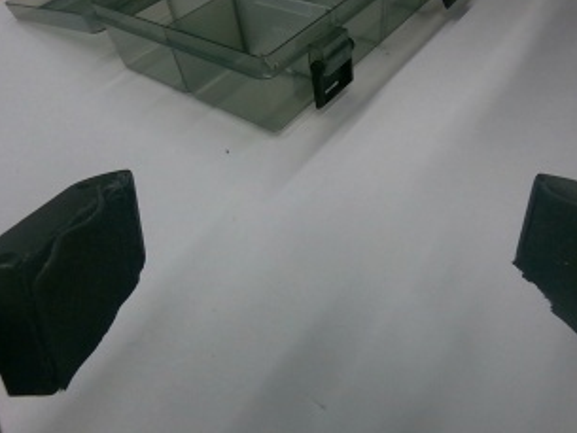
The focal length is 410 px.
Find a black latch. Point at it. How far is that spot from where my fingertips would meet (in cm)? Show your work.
Where the fingertips would meet: at (338, 229), depth ≈ 11.2 cm
Black latch: at (330, 50), depth ≈ 18.5 cm
Forward = object depth − fingertip depth = 18.5 − 11.2 = 7.3 cm
Right of the fingertips ≈ 0.3 cm
Down from the fingertips ≈ -7.7 cm
Straight-line distance = √(forward² + right² + down²) = √(7.3² + 0.3² + (-7.7)²) = 10.6 cm
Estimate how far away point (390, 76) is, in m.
0.222
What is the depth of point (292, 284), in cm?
14.6
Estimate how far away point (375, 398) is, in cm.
11.9
